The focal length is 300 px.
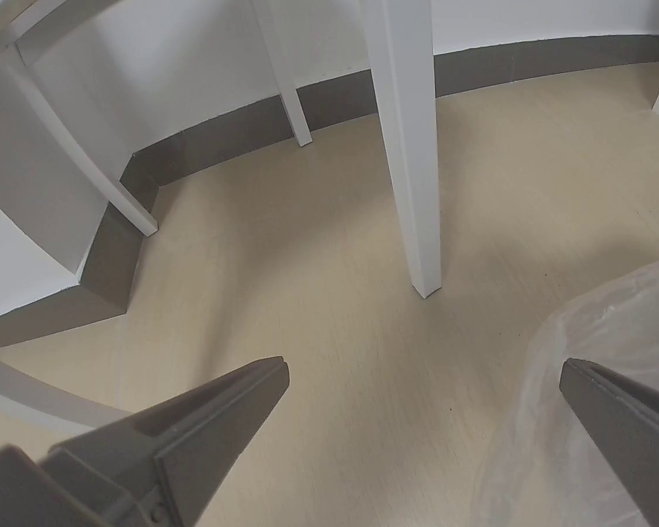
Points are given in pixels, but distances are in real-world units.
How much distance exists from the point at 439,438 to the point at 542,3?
744mm

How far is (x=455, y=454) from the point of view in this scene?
247 mm

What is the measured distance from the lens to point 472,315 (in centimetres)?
30.6

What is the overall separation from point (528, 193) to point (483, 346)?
0.23 m

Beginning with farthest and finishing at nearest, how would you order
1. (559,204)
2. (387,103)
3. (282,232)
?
(282,232) > (559,204) > (387,103)

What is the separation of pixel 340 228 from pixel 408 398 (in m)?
0.24

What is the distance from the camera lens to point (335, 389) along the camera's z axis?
0.32 metres

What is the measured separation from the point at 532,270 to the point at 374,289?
192mm

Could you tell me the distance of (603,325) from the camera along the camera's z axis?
0.767 feet

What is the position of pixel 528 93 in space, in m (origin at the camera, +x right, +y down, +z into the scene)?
(0.395, -0.351, 0.462)

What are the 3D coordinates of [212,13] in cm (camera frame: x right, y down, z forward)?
(-20.6, -36.2, 36.9)

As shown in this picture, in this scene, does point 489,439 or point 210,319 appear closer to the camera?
point 489,439

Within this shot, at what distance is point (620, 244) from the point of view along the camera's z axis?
0.27m

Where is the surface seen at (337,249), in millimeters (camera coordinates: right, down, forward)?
(10, -18, 406)

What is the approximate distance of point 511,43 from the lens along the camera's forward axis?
1.391 feet

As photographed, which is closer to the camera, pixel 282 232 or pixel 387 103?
pixel 387 103

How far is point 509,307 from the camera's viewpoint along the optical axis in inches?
11.55

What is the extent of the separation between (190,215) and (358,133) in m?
0.34

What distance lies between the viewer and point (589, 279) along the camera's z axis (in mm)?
268

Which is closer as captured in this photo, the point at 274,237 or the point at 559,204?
the point at 559,204

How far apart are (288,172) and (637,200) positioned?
22.64 inches

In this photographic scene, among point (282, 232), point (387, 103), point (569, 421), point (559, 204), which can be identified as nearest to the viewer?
point (387, 103)

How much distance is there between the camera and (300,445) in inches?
11.79
